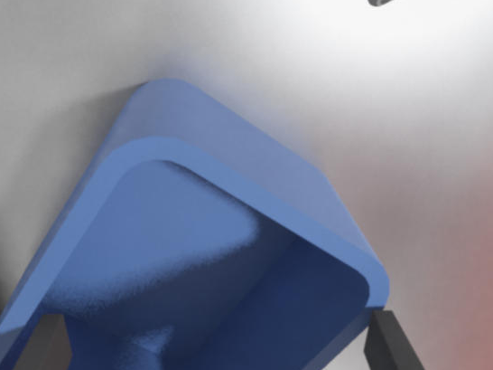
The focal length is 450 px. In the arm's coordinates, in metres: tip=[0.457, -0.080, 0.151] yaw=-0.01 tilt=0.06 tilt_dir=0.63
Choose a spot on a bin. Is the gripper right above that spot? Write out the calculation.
Bin: pixel (190, 270)
Where the gripper would land: (210, 232)
Error right in the image: about -0.009 m
Error up in the image: about -0.017 m
Image right, in the arm's axes = (cos(yaw), sin(yaw)) = (cos(-0.01), sin(-0.01)) = (1.000, -0.010)
Image up, in the arm's axes = (-sin(yaw), cos(yaw)) = (0.010, 1.000)
Move = error right * image right + error up * image up = -0.009 * (1.000, -0.010) + (-0.017) * (0.010, 1.000) = (-0.009, -0.017) m
Goal = tip + move = (0.457, -0.080) + (-0.009, -0.017) = (0.448, -0.097) m
Distance to move = sqrt((-0.009)^2 + (-0.017)^2) = 0.019 m
Lined up (within 0.02 m)? 0.019 < 0.02, so yes
